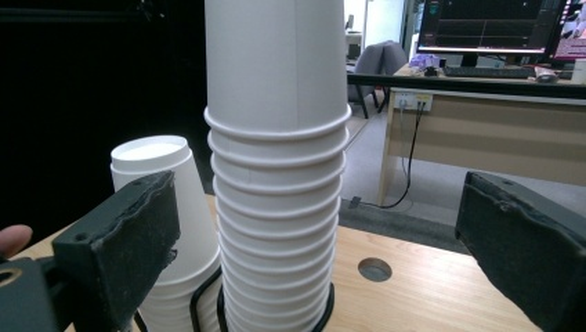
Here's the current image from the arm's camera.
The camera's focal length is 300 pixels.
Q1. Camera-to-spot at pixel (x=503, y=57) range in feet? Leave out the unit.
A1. 5

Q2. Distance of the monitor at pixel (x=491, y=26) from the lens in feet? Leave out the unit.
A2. 5

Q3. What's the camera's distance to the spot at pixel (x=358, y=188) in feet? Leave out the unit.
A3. 6

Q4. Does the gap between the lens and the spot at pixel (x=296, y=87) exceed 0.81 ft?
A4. Nope.

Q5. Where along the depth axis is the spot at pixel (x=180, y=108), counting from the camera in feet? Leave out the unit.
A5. 5

